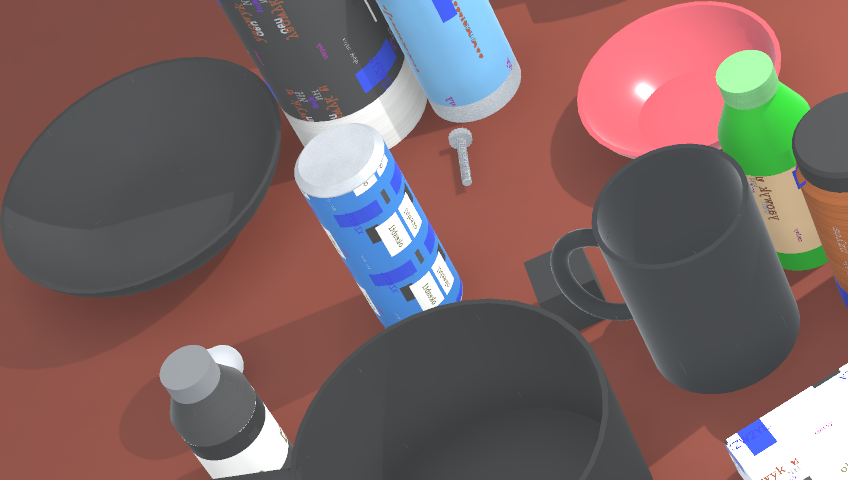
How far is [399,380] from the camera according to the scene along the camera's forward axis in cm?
125.0

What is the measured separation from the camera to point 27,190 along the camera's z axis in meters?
1.507

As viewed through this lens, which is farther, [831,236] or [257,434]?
[257,434]

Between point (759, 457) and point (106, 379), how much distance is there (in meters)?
0.437

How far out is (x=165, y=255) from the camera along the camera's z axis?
146.5cm

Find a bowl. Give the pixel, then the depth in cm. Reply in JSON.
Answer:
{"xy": [143, 178], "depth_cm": 152.0}

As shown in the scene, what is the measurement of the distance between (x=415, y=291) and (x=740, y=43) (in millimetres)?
250

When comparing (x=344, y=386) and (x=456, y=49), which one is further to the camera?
(x=456, y=49)

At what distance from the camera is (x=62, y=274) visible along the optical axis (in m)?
1.463

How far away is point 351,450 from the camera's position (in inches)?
48.98

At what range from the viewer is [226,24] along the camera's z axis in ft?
5.243

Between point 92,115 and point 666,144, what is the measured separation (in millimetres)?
396

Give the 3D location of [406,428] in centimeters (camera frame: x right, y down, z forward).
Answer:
(-1.0, 10.3, 127.0)

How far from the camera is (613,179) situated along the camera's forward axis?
1.220 meters

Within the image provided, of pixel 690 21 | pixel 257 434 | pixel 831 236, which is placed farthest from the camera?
pixel 690 21

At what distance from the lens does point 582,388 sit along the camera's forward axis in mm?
1235

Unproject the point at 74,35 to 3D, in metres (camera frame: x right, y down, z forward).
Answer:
(-0.248, -0.145, 1.652)

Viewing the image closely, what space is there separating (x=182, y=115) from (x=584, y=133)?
0.927 ft
